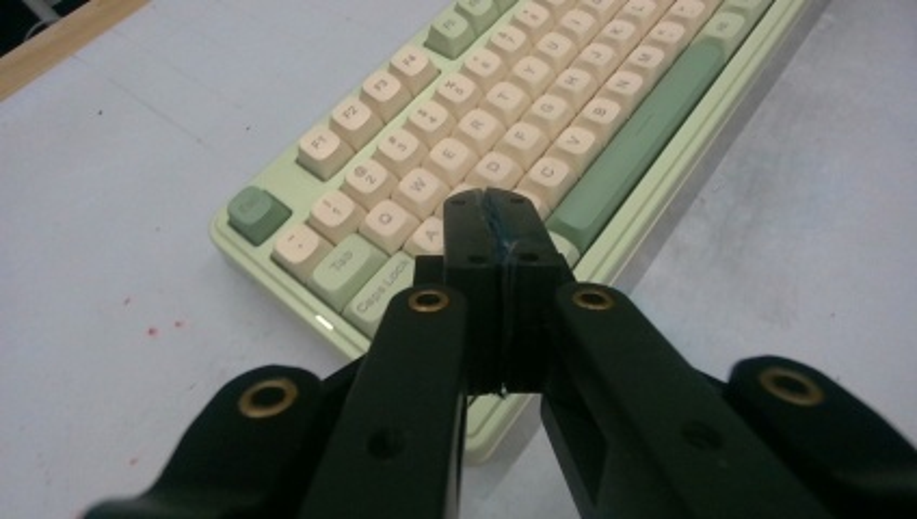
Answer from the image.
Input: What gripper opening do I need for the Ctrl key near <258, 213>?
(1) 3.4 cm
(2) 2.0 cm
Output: (2) 2.0 cm
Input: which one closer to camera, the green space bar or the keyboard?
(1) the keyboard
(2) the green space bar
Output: (2) the green space bar
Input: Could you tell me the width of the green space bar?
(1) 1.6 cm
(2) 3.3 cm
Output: (1) 1.6 cm
